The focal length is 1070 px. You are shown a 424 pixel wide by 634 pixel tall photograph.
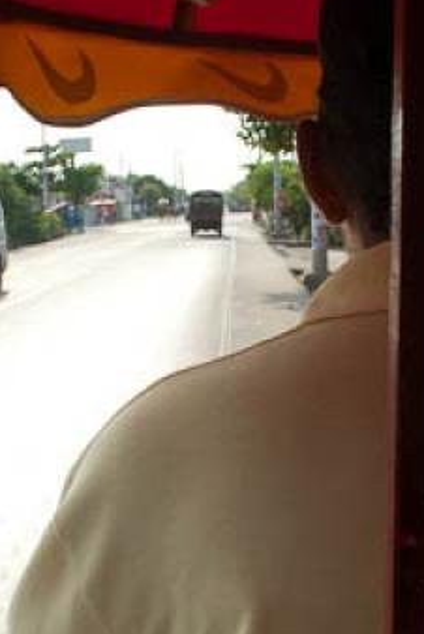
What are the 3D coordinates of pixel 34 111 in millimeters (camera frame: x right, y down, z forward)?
(-459, -532, 2814)

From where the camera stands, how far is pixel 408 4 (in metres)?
0.70

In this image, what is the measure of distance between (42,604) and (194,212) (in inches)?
1807

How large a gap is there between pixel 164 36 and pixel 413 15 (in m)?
2.27

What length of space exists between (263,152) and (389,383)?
18.9 m

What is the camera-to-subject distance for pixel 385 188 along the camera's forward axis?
99cm

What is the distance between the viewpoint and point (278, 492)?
2.71 feet

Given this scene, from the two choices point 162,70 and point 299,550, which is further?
point 162,70

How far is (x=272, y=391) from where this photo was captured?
87 cm

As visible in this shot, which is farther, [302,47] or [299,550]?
[302,47]

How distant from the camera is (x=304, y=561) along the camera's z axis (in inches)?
31.9

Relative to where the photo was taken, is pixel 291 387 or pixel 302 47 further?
pixel 302 47

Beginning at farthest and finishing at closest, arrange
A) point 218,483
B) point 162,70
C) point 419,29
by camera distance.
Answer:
1. point 162,70
2. point 218,483
3. point 419,29

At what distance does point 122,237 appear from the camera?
45.7 m

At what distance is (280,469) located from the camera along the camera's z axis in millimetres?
834

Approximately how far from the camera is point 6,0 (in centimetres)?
247

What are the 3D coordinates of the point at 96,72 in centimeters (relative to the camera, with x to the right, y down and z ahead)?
(-30, -65, 287)

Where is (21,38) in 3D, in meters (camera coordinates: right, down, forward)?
(-0.45, -0.67, 2.60)

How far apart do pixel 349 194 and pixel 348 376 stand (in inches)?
9.5

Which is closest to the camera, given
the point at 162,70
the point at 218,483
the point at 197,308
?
the point at 218,483

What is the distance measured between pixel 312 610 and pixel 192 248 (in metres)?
34.4

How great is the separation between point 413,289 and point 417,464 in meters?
0.12

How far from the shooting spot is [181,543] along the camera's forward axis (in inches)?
33.6
